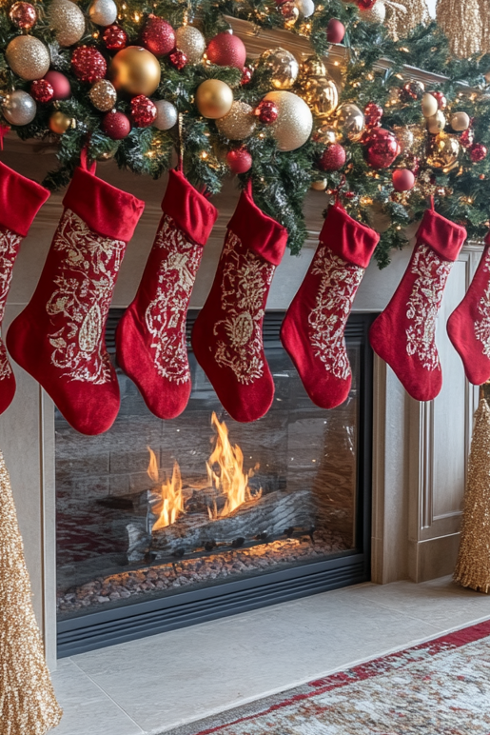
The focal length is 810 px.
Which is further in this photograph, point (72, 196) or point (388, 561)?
point (388, 561)

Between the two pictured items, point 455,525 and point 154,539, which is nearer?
point 154,539

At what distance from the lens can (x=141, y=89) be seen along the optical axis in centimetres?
220

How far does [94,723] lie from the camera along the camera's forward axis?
2297mm

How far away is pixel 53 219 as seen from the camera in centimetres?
246

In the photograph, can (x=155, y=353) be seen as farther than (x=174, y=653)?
No

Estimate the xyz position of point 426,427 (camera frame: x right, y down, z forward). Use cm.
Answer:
(79, 26, 356)

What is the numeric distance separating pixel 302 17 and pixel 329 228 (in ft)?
2.19

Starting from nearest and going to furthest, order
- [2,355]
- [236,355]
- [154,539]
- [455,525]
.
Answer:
[2,355] < [236,355] < [154,539] < [455,525]

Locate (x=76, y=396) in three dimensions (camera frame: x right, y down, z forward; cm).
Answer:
(-44, 8, 213)

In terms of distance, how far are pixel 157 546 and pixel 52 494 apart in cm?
70

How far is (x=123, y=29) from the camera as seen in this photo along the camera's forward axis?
221 centimetres

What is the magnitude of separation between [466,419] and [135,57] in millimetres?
2292

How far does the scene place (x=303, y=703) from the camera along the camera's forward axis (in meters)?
2.44

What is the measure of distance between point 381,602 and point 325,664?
2.25 ft

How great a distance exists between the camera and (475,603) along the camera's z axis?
3315 millimetres

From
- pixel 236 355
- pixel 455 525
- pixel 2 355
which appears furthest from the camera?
pixel 455 525

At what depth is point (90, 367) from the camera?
7.10 ft

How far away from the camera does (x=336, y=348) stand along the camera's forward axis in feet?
9.13

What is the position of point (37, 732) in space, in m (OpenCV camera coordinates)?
(-0.55, 0.97, 2.14)

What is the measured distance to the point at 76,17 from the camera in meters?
2.10

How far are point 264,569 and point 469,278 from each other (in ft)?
5.27

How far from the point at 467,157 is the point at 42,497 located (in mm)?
2020
